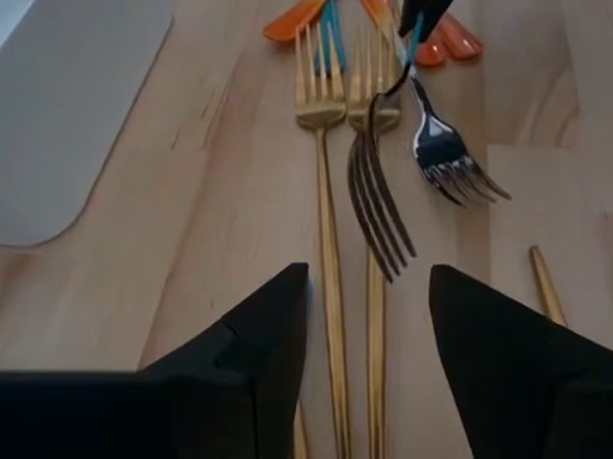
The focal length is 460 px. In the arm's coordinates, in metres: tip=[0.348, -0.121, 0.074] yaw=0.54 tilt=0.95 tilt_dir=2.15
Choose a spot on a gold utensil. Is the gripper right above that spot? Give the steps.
Gold utensil: pixel (539, 266)
Where the gripper would land: (374, 373)
Offset right in the picture ≈ 0.069 m
Offset up in the picture ≈ 0.040 m
Picture right, in the arm's axes = (cos(yaw), sin(yaw)) = (cos(0.54), sin(0.54)) = (0.858, 0.514)
Picture up, in the arm's axes = (-sin(yaw), cos(yaw)) = (-0.514, 0.858)
Move = offset right × picture right + offset up × picture up = 0.069 × (0.858, 0.514) + 0.040 × (-0.514, 0.858) = (0.039, 0.070) m
New position = tip + move = (0.348, -0.121) + (0.039, 0.070) = (0.387, -0.051) m
Distance to move = √(0.039² + 0.070²) = 0.080 m
Lined up (within 0.02 m)? 0.080 ≥ 0.02, so no
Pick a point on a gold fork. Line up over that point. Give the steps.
Gold fork: pixel (320, 104)
Where the gripper would land: (374, 373)
Offset right in the picture ≈ -0.022 m
Offset up in the picture ≈ 0.134 m
Picture right, in the arm's axes = (cos(yaw), sin(yaw)) = (cos(0.54), sin(0.54)) = (0.858, 0.514)
Picture up, in the arm's axes = (-sin(yaw), cos(yaw)) = (-0.514, 0.858)
Move = offset right × picture right + offset up × picture up = -0.022 × (0.858, 0.514) + 0.134 × (-0.514, 0.858) = (-0.088, 0.104) m
New position = tip + move = (0.348, -0.121) + (-0.088, 0.104) = (0.260, -0.017) m
Distance to move = √((-0.088)² + 0.104²) = 0.136 m
Already lined up (within 0.02 m)? 0.136 ≥ 0.02, so no
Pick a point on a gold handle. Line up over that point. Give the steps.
Gold handle: pixel (326, 204)
Where the gripper would land: (374, 373)
Offset right in the picture ≈ -0.019 m
Offset up in the picture ≈ 0.075 m
Picture right, in the arm's axes = (cos(yaw), sin(yaw)) = (cos(0.54), sin(0.54)) = (0.858, 0.514)
Picture up, in the arm's axes = (-sin(yaw), cos(yaw)) = (-0.514, 0.858)
Move = offset right × picture right + offset up × picture up = -0.019 × (0.858, 0.514) + 0.075 × (-0.514, 0.858) = (-0.055, 0.055) m
New position = tip + move = (0.348, -0.121) + (-0.055, 0.055) = (0.293, -0.066) m
Distance to move = √((-0.055)² + 0.055²) = 0.078 m
Already lined up (within 0.02 m)? 0.078 ≥ 0.02, so no
